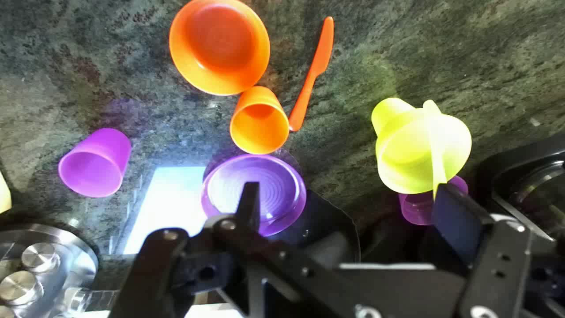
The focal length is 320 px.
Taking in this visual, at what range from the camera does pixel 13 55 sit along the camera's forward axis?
419 millimetres

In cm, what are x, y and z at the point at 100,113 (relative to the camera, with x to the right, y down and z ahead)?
(-26.9, -6.8, 47.4)

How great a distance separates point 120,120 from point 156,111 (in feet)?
0.18

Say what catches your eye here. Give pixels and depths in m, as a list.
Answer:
- orange cup (260,126): 0.469 m
- orange bowl (219,46): 0.434 m

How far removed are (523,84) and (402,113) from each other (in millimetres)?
258

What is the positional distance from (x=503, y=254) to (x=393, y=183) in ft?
1.19

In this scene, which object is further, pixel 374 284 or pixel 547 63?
pixel 547 63

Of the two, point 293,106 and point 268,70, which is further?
point 293,106

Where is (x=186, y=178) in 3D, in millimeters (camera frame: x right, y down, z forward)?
(-170, 31, 555)

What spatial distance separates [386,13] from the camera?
43.7cm

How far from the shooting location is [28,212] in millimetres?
561

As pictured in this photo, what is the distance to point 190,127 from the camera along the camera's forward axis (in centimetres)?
50.1

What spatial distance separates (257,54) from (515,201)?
53.0 centimetres

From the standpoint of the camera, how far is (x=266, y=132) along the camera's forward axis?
46.1 centimetres

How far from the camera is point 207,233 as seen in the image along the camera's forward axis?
0.12 meters

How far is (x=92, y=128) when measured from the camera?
0.49m

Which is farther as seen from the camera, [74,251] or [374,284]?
[74,251]

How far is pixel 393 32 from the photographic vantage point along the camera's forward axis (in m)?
0.45
